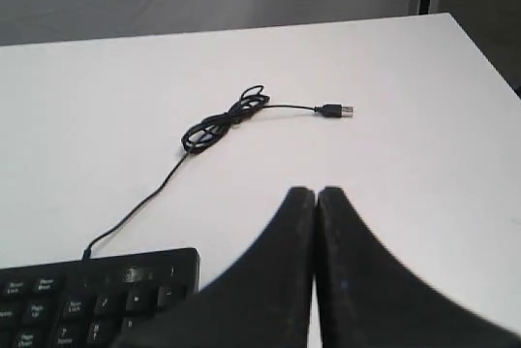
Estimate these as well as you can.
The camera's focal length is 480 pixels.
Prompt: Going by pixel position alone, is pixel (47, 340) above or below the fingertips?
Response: Below.

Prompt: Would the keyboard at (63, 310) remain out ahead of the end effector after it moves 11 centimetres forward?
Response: Yes.

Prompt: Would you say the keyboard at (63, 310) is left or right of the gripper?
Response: Left.

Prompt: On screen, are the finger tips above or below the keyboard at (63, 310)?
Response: Above.

